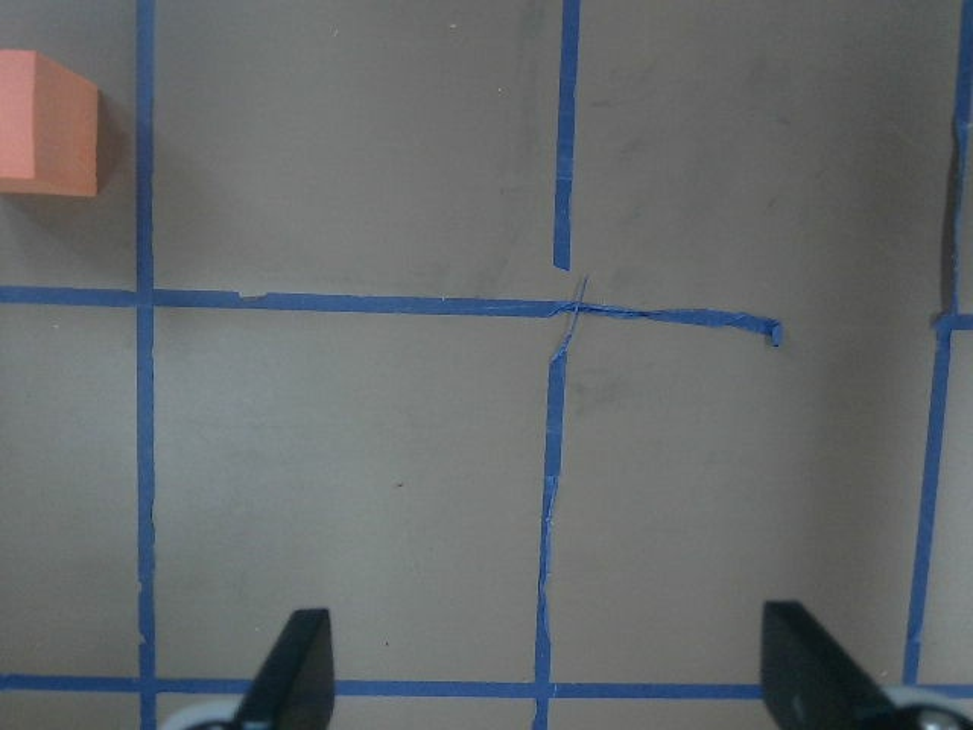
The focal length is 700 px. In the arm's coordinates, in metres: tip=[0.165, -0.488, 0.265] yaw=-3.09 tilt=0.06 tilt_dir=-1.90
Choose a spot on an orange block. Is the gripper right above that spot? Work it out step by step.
Orange block: at (49, 105)
Where the gripper would land: (501, 443)
Error right in the image ≈ -0.233 m
Error up in the image ≈ 0.189 m
Image right, in the arm's axes = (cos(yaw), sin(yaw)) = (cos(-3.09), sin(-3.09)) = (-0.999, -0.052)
Image up, in the arm's axes = (-sin(yaw), cos(yaw)) = (0.052, -0.999)
Move = error right × image right + error up × image up = -0.233 × (-0.999, -0.052) + 0.189 × (0.052, -0.999) = (0.243, -0.177) m
New position = tip + move = (0.165, -0.488) + (0.243, -0.177) = (0.408, -0.665) m
Length of the move = √(0.243² + (-0.177)²) = 0.301 m
Lined up (within 0.02 m)? 0.301 ≥ 0.02, so no
